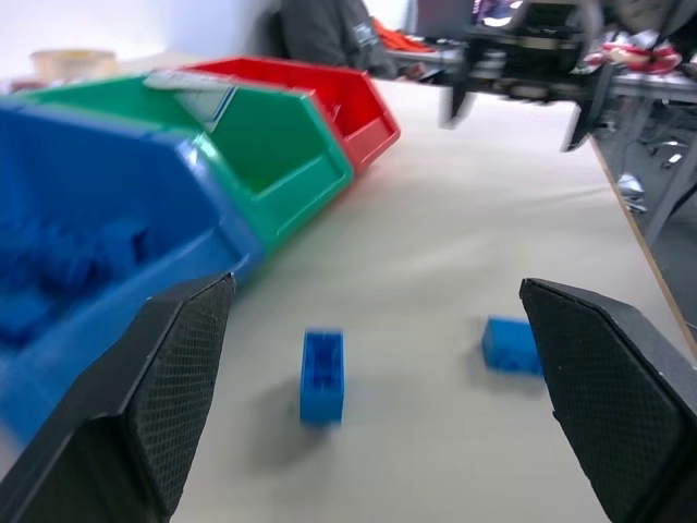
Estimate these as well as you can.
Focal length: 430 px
Say the depth of point (186, 263).
175 mm

Give a pixel on any nearer-bin block, and its distance along the optical axis in millimetres.
(322, 374), 165 mm

please estimate depth for point (627, 503)
65 mm

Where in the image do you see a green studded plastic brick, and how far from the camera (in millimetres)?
I don't see a green studded plastic brick.

